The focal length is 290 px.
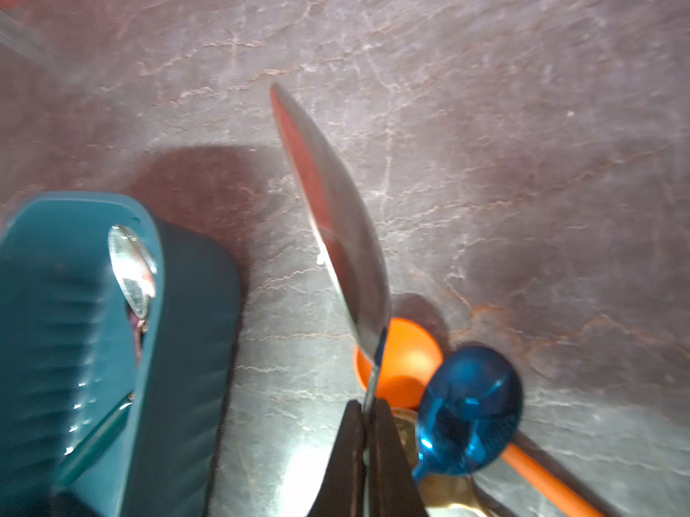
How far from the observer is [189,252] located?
0.161 m

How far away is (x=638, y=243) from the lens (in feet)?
0.388

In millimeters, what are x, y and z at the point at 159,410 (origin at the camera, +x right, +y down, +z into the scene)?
(-86, 66, 144)

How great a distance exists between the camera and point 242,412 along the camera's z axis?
0.189 m

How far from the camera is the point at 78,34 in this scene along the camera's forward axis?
0.363 m

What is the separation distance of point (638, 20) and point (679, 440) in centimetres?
17.7

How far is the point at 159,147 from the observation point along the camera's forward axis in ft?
0.878

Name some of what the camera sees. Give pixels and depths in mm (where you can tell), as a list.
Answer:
- silver spoon [338,224]
- orange spoon [405,353]: 150 mm
- blue spoon [473,403]: 128 mm
- storage box [190,313]: 155 mm

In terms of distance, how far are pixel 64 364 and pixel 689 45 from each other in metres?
0.428

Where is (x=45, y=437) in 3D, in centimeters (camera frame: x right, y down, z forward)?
(-22.2, 12.4, 23.6)

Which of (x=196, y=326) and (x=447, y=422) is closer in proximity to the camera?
(x=447, y=422)

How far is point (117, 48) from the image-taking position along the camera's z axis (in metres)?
0.322

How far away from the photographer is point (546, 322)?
129mm

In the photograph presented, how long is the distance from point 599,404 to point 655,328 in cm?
3.8

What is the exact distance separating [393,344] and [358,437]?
3.10 inches

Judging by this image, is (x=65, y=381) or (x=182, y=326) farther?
(x=65, y=381)

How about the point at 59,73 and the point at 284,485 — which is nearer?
the point at 284,485

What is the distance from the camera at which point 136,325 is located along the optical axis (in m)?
0.209
